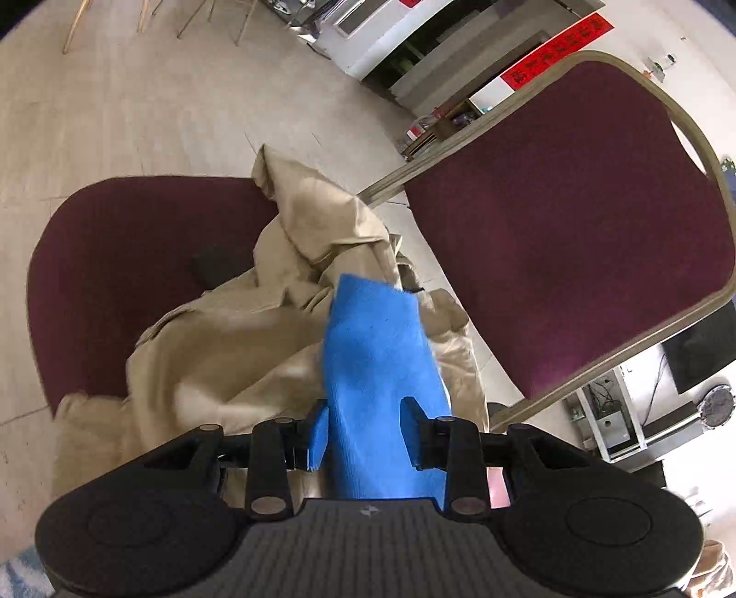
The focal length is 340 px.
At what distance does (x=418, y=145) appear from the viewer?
83.57 inches

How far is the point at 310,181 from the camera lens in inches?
10.54

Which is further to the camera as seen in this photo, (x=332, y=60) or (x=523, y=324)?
(x=332, y=60)

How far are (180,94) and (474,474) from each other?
1404 mm

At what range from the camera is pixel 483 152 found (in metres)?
0.38

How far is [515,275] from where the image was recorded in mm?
392

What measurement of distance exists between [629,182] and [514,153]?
161 millimetres

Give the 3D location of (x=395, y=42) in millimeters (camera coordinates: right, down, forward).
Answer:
(225, -2667, 2409)

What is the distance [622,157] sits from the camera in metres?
0.31

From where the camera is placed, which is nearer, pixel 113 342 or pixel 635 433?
pixel 113 342

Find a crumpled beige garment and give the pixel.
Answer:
(258,331)

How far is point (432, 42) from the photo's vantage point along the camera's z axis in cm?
262.7

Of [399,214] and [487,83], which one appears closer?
[399,214]

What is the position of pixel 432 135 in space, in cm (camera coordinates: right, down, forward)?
(41.4, -128.9, 205.7)

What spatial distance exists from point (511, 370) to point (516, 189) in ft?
0.75

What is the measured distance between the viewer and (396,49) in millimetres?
2626

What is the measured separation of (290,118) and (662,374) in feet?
9.19

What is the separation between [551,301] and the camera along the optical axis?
0.38m
